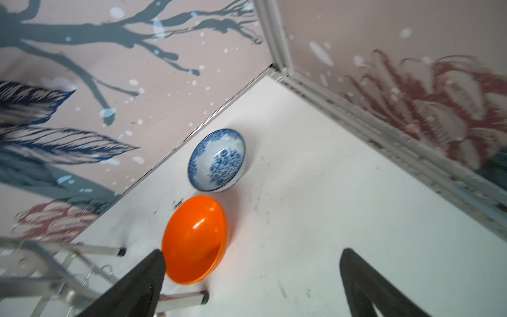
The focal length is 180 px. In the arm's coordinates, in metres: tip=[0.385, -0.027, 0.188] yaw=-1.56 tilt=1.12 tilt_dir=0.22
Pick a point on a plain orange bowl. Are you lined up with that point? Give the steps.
Plain orange bowl: at (196, 234)
Where the gripper would land if lowered straight down: (306, 274)
Error right in the image ≈ -0.166 m
Error up in the image ≈ 0.056 m
Image right, in the arm's axes = (cos(yaw), sin(yaw)) = (cos(-1.56), sin(-1.56)) = (0.011, -1.000)
Image up, in the arm's axes = (-sin(yaw), cos(yaw)) = (1.000, 0.011)
Move = error right × image right + error up × image up = -0.166 × (0.011, -1.000) + 0.056 × (1.000, 0.011) = (0.054, 0.167) m
New position = tip + move = (0.385, -0.027) + (0.054, 0.167) = (0.439, 0.140) m
Distance to move = √(0.054² + 0.167²) = 0.176 m
Lined up (within 0.02 m)? 0.176 ≥ 0.02, so no
